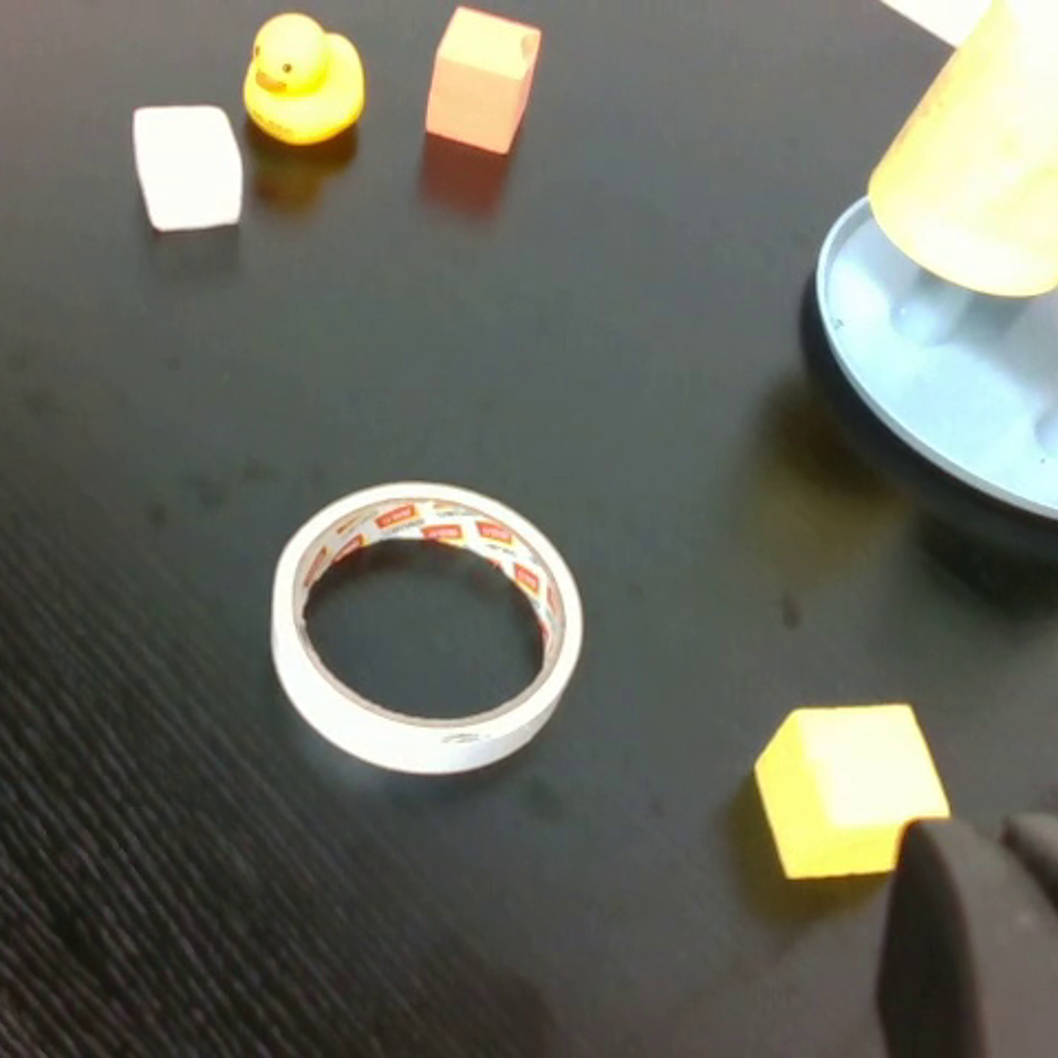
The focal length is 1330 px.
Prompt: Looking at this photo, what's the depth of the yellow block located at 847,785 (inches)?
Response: 13.5 inches.

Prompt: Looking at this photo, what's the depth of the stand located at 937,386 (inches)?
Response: 18.7 inches.

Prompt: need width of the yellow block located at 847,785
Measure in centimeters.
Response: 4.6 centimeters.

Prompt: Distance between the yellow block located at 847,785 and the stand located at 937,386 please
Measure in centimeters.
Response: 19.2 centimeters.

